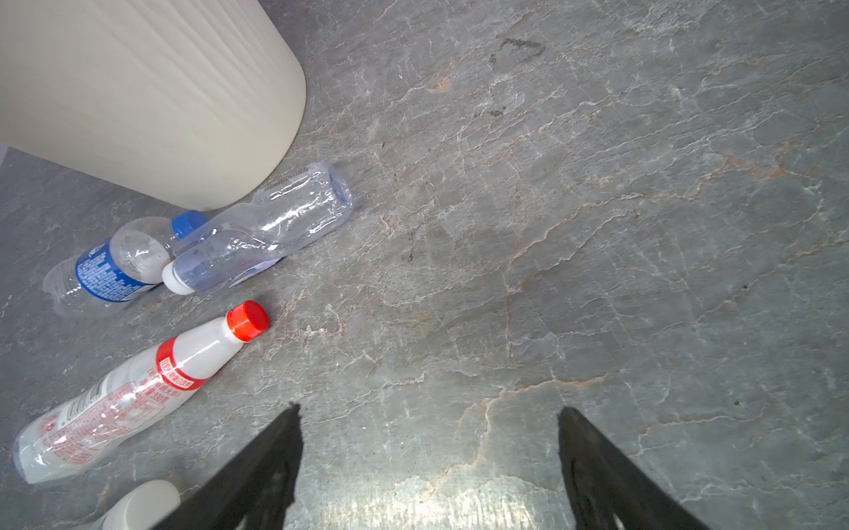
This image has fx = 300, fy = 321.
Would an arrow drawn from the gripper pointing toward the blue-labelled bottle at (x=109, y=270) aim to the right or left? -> Left
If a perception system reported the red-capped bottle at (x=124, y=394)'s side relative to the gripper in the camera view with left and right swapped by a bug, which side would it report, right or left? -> Right
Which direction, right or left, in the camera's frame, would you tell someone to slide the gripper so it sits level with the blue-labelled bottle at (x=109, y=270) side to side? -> Left
